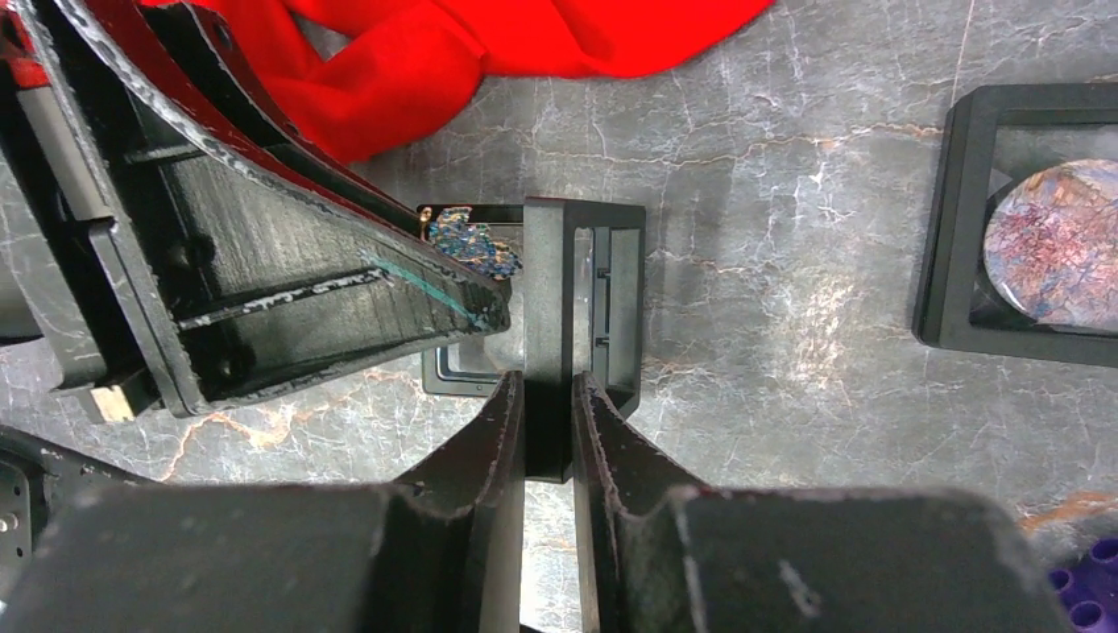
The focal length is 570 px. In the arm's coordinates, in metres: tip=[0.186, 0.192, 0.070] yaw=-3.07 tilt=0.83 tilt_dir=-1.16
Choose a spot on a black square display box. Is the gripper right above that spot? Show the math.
Black square display box: at (1061, 104)
Spot straight below the gripper: (601, 350)
Gap right in the image ≈ 0.119 m
Gap up in the image ≈ 0.071 m
Image right, in the arm's axes = (cos(yaw), sin(yaw)) = (cos(-3.07), sin(-3.07)) = (-0.997, -0.072)
Image up, in the arm's axes = (-sin(yaw), cos(yaw)) = (0.072, -0.997)
Move = gap right × image right + gap up × image up = 0.119 × (-0.997, -0.072) + 0.071 × (0.072, -0.997) = (-0.114, -0.079) m
Target = tip + move = (0.186, 0.192) + (-0.114, -0.079) = (0.072, 0.113) m
Length of the move = √((-0.114)² + (-0.079)²) = 0.139 m
Lined up (within 0.02 m)? 0.139 ≥ 0.02, so no
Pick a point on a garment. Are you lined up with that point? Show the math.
Garment: at (367, 99)
Spot straight below the gripper: (601, 350)
Gap right in the image ≈ -0.082 m
Gap up in the image ≈ 0.086 m
Image right, in the arm's axes = (cos(yaw), sin(yaw)) = (cos(-3.07), sin(-3.07)) = (-0.997, -0.072)
Image up, in the arm's axes = (-sin(yaw), cos(yaw)) = (0.072, -0.997)
Move = gap right × image right + gap up × image up = -0.082 × (-0.997, -0.072) + 0.086 × (0.072, -0.997) = (0.088, -0.080) m
Target = tip + move = (0.186, 0.192) + (0.088, -0.080) = (0.274, 0.112) m
Length of the move = √(0.088² + (-0.080)²) = 0.119 m
Lined up (within 0.02 m)? 0.119 ≥ 0.02, so no
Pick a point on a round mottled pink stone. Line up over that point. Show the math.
Round mottled pink stone: at (1050, 249)
Spot straight below the gripper: (601, 350)
Gap right in the image ≈ 0.123 m
Gap up in the image ≈ 0.034 m
Image right, in the arm's axes = (cos(yaw), sin(yaw)) = (cos(-3.07), sin(-3.07)) = (-0.997, -0.072)
Image up, in the arm's axes = (-sin(yaw), cos(yaw)) = (0.072, -0.997)
Move = gap right × image right + gap up × image up = 0.123 × (-0.997, -0.072) + 0.034 × (0.072, -0.997) = (-0.120, -0.043) m
Target = tip + move = (0.186, 0.192) + (-0.120, -0.043) = (0.066, 0.149) m
Length of the move = √((-0.120)² + (-0.043)²) = 0.127 m
Lined up already (within 0.02 m)? 0.127 ≥ 0.02, so no
